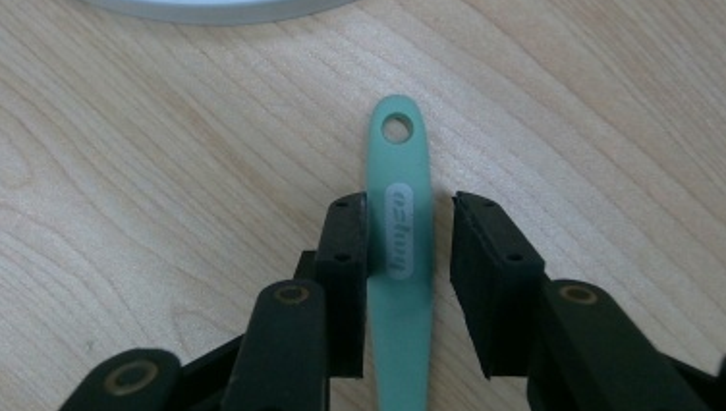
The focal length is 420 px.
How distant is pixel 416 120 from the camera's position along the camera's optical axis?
10.5 centimetres

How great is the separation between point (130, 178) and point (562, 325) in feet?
0.36

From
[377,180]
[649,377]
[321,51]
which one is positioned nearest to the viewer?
[649,377]

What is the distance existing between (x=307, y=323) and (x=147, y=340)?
0.08 m

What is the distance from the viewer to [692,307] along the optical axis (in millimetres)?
115

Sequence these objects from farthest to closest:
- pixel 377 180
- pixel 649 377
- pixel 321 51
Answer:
pixel 321 51 → pixel 377 180 → pixel 649 377

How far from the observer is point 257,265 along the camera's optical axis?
0.384 ft

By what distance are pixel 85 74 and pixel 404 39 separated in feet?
0.28

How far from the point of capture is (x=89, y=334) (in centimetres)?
11.9

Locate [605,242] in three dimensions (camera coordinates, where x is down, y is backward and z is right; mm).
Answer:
(10, -114, 67)

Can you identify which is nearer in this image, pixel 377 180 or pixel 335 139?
pixel 377 180

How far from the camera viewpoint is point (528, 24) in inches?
4.36

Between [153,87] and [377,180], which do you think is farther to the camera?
[153,87]

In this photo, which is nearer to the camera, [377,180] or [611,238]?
[377,180]

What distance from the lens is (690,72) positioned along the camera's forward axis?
110 millimetres

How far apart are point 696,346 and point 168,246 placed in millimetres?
150

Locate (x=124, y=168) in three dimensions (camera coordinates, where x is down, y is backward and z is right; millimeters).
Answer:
(-10, -116, -65)

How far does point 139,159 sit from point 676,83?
148 millimetres

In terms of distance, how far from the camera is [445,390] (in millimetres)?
119

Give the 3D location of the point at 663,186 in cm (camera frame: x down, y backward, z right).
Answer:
(-0.5, -11.3, 8.3)

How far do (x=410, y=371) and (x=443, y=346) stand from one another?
2.7cm

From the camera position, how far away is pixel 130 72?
114 millimetres

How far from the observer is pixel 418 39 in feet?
0.37
